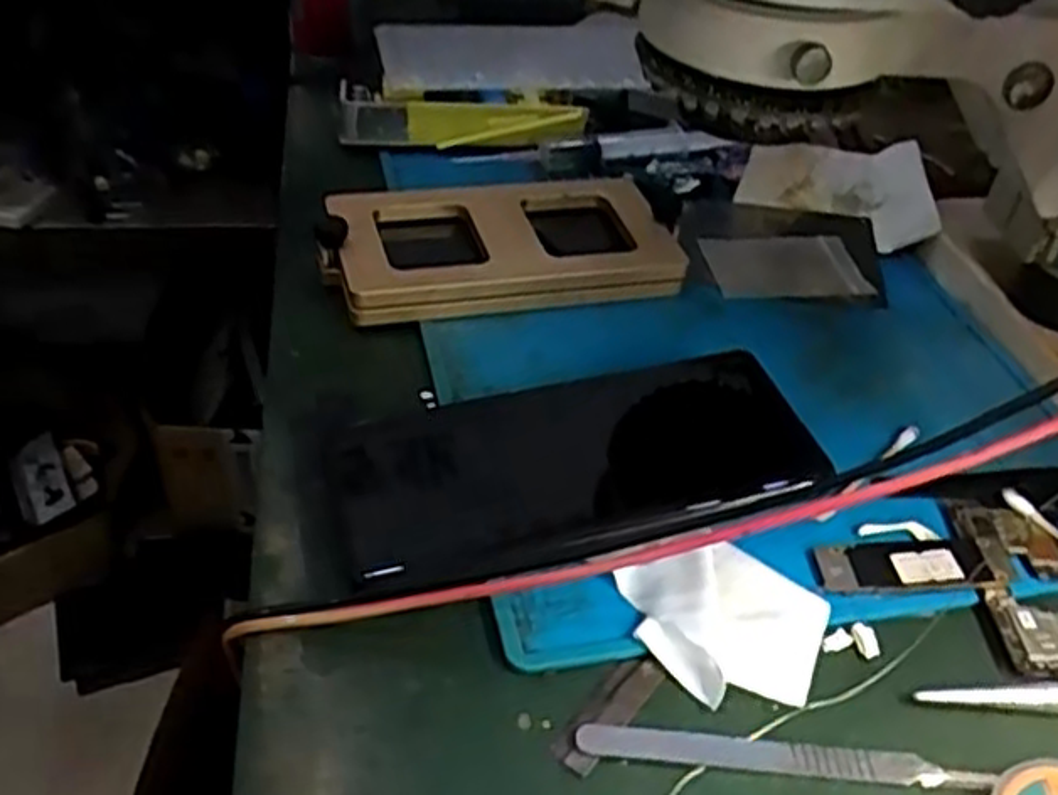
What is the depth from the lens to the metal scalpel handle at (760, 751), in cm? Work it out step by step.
Edges: (573, 738), (998, 778)
Actual span across the line of sight ~ 12.0 cm
Span in pixels = sqrt((998 - 573)**2 + (778 - 738)**2) = 427 px
Focal length ~ 1000 px
Distance = focal length * actual span / span in pixels = 1000 * 12.0 / 427 = 28.1 cm
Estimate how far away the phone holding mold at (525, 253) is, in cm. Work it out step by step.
Edges: (321, 274), (676, 236)
Actual span across the line of sight ~ 16.2 cm
Span in pixels = sqrt((676 - 321)**2 + (274 - 236)**2) = 357 px
Distance = focal length * actual span / span in pixels = 1000 * 16.2 / 357 = 45.4 cm
